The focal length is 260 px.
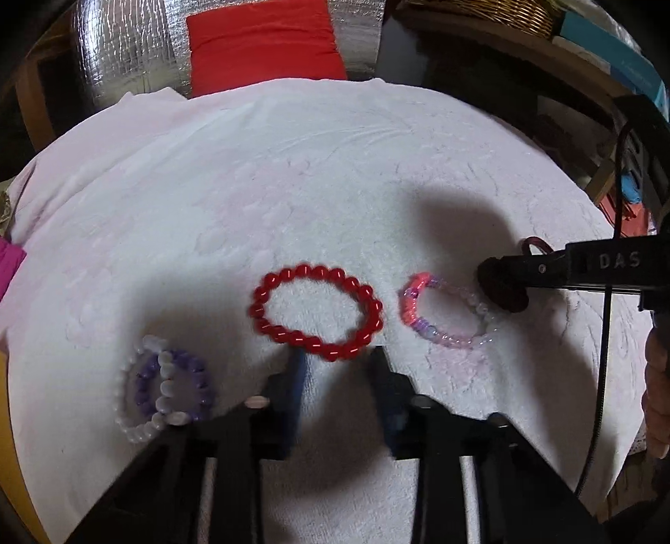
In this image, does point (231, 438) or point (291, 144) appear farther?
point (291, 144)

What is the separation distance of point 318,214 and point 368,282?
0.064 metres

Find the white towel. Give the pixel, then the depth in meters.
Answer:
(293, 166), 0.215 meters

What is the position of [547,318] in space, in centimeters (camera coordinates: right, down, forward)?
(15.5, 3.1, 14.0)

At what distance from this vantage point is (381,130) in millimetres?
274

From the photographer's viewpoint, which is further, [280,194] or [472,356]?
[280,194]

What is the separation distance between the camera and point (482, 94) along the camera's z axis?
66.3 cm

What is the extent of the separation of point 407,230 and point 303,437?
0.144m

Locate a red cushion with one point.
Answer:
(263, 43)

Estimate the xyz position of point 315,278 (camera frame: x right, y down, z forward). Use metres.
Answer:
(-0.011, 0.004, 0.149)

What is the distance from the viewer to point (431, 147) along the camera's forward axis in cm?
26.0

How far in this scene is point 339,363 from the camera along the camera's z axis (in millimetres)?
122

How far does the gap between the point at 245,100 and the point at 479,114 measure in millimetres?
462

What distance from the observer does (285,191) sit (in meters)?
0.193

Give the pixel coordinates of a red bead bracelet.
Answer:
(315,311)

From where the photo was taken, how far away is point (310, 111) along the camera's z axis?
31.0 centimetres

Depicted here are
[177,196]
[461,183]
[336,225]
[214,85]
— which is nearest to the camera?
[336,225]

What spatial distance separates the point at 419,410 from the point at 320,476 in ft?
0.202

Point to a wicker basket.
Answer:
(483, 10)

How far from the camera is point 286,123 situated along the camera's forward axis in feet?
0.923

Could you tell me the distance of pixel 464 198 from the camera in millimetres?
206
